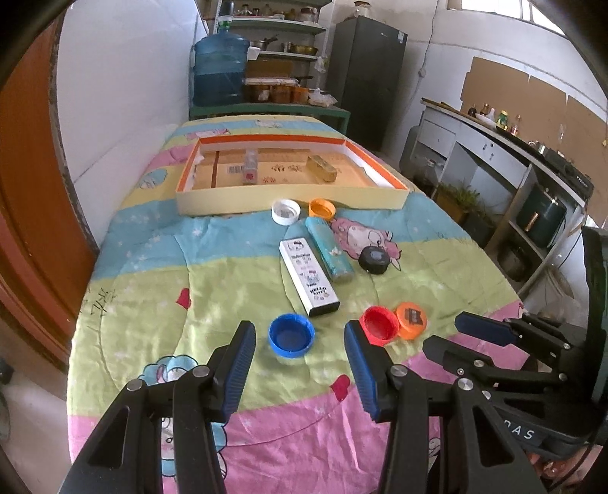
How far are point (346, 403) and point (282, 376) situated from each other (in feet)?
0.149

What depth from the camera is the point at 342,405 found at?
5.04 inches

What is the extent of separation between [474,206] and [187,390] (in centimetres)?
156.8

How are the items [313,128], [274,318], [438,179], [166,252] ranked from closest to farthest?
[274,318] → [166,252] → [313,128] → [438,179]

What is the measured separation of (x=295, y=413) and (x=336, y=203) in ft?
0.765

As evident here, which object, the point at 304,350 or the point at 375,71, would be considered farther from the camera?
the point at 375,71

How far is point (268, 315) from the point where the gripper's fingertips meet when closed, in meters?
0.045

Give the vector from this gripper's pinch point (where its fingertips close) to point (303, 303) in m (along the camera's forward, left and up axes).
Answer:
(0.047, -0.002, 0.006)

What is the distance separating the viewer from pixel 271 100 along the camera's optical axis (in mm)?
960

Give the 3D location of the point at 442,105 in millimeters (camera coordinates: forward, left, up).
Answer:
(969, -859, 974)

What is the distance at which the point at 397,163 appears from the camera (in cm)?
210.2

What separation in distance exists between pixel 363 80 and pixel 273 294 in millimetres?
2293

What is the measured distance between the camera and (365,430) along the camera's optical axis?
0.115 metres

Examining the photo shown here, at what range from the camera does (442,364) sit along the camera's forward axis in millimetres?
126

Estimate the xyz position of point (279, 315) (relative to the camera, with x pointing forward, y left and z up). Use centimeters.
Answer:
(17.1, 1.6, -3.7)

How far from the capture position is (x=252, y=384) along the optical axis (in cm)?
13.1

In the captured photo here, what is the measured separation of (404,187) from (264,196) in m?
0.200

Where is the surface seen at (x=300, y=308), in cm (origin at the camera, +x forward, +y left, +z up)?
(17.7, 0.1, -3.3)

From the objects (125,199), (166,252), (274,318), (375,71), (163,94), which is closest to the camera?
(274,318)

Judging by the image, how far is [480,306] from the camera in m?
0.200

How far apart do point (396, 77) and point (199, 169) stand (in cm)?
238.4

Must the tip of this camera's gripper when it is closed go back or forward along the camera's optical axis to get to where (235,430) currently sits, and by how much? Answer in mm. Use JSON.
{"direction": "back", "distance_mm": 22}

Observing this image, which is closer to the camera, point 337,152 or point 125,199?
point 125,199

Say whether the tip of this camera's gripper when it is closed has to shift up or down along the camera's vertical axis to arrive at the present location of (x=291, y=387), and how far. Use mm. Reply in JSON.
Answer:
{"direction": "down", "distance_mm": 43}

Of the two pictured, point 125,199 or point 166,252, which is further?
point 125,199

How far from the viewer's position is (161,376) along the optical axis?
0.121 metres

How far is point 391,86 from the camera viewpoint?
1662 millimetres
